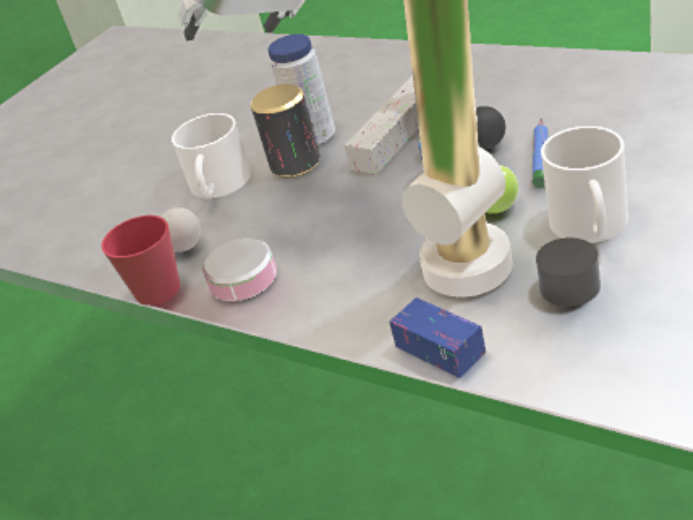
### Tell me how far into the scene the ball at 489,127 sits, measured from the camera.
A) 0.6 meters B) 1.2 meters C) 2.5 meters
B) 1.2 meters

### How far does the camera sit from the cup at 149,266?
A) 1.1 meters B) 2.0 meters
A) 1.1 meters

### Measure the can at 240,269 to the box at 384,132, straight line.
A) 0.2 meters B) 0.1 meters C) 0.3 meters
C) 0.3 meters

### i need the depth for the can at 240,269
A) 0.5 meters B) 0.1 meters C) 1.1 meters D) 0.2 meters
C) 1.1 meters

### how far between pixel 277,144 and the ball at 489,127
Give it in m. Round it.
0.3 meters

### In this picture, how far from the camera is pixel 562,159?
A) 0.8 meters B) 1.1 meters C) 0.4 meters D) 0.6 meters
B) 1.1 meters

